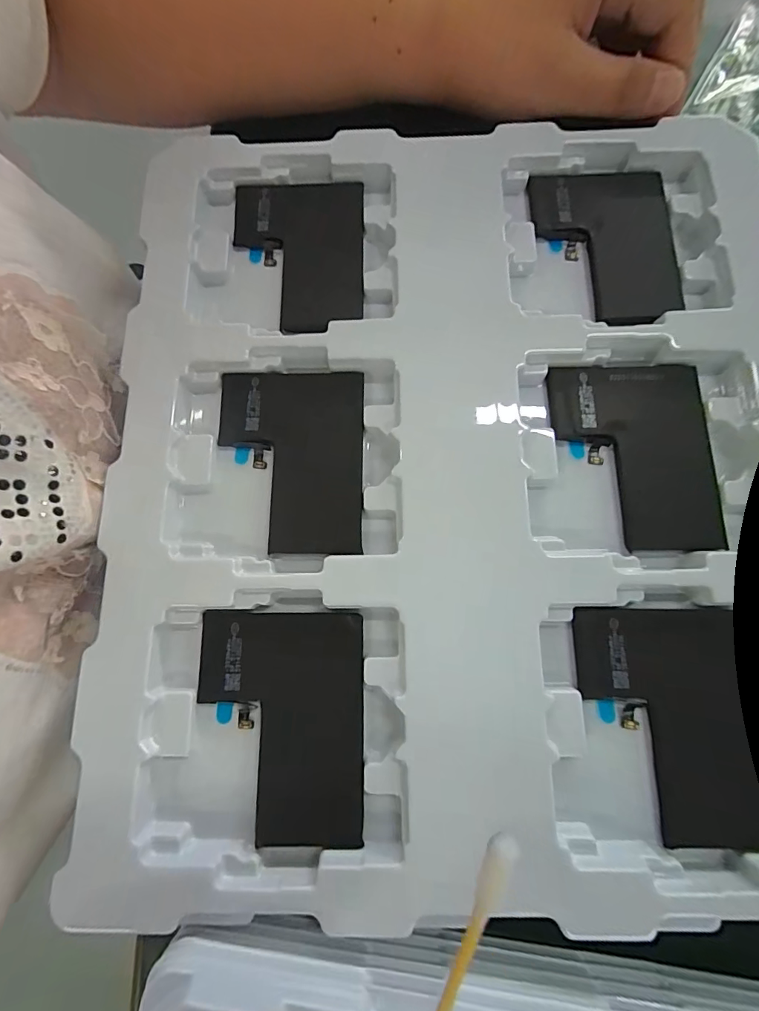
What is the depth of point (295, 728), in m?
0.15
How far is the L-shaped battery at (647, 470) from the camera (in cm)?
17.1
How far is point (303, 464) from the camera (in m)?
0.17
